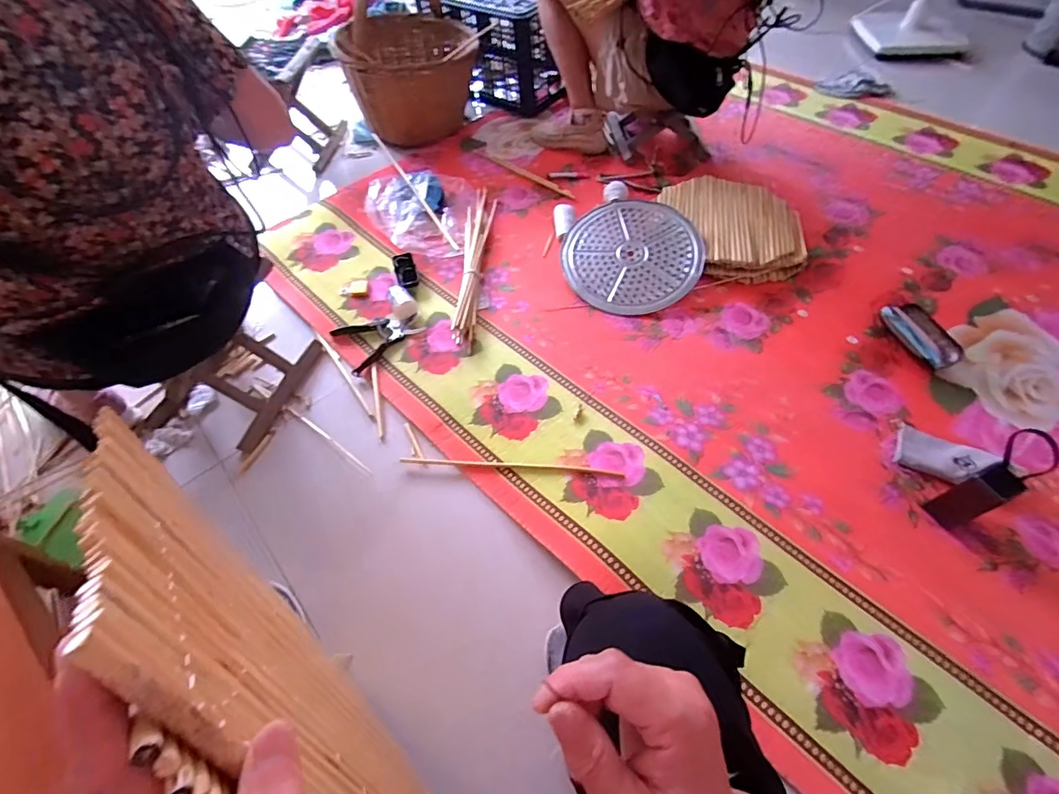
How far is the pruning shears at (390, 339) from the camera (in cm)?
107.7
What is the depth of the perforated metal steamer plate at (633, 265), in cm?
114.9
